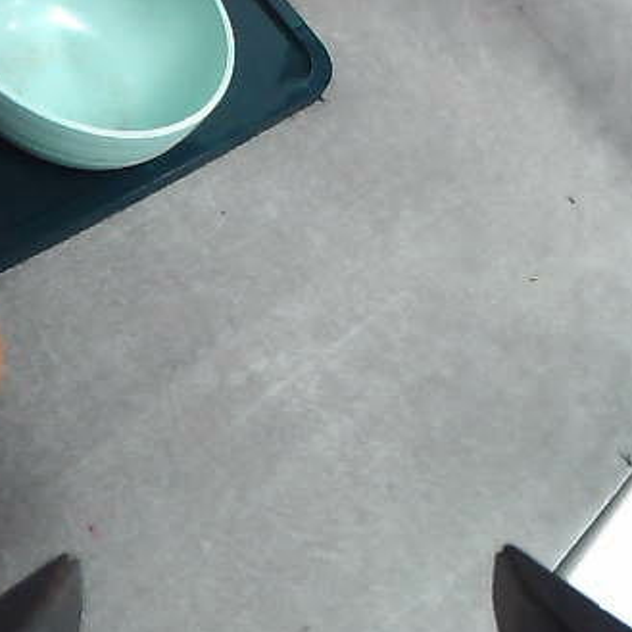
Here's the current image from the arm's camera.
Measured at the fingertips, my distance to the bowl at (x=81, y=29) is 0.350 m.
